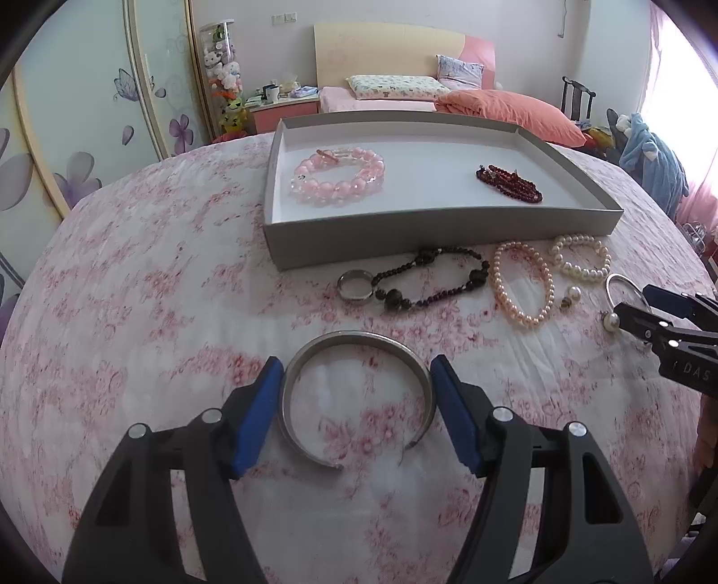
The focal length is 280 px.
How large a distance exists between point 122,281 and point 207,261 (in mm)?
83

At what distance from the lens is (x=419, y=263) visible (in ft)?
0.519

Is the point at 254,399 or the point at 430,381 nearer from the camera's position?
the point at 254,399

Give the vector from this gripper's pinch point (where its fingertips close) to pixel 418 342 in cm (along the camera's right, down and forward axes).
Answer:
(3.0, -1.0, 0.1)

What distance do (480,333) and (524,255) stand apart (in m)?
0.081

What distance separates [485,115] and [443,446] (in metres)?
1.223

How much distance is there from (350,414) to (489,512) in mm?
78

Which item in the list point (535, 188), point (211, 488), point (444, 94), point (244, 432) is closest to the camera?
point (211, 488)

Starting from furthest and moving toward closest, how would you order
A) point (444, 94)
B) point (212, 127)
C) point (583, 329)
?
point (212, 127)
point (444, 94)
point (583, 329)

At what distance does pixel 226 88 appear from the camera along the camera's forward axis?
4.396 feet

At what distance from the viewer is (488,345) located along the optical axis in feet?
0.424

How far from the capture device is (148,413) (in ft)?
0.335

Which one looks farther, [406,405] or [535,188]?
[535,188]

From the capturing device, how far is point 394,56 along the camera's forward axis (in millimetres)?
1464

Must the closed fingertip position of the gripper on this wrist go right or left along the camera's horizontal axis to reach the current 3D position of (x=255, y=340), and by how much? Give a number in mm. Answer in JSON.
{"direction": "left", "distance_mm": 52}

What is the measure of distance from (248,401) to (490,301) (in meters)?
0.134

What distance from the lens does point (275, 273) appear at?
15.9 cm

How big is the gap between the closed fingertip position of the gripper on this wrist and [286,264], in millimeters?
70

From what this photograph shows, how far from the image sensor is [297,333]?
13.5cm

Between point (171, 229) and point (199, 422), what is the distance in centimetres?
19.2

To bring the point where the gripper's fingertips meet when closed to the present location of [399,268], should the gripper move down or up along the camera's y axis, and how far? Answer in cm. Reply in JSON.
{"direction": "up", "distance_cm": 4.8}

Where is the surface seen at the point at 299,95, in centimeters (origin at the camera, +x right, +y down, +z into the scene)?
(-39.5, -132.7, 147.7)

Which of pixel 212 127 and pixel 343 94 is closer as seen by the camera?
pixel 343 94

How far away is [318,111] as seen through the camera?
152.6 centimetres

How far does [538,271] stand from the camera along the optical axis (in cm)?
16.1

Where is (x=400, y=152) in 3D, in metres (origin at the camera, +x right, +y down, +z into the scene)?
(0.044, -0.146, 0.258)

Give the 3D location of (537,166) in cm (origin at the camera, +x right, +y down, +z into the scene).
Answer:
(23.0, -16.2, 27.0)
